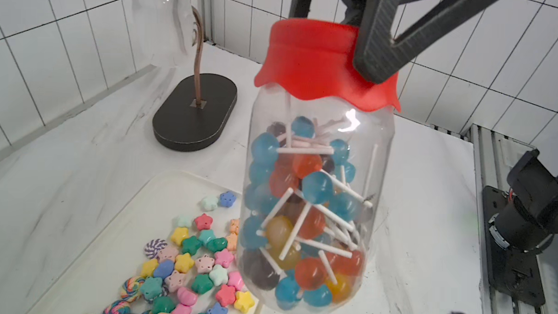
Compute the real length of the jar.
0.123 meters.
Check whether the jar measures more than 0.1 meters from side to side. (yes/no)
No.
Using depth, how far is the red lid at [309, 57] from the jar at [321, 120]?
0.025 meters.
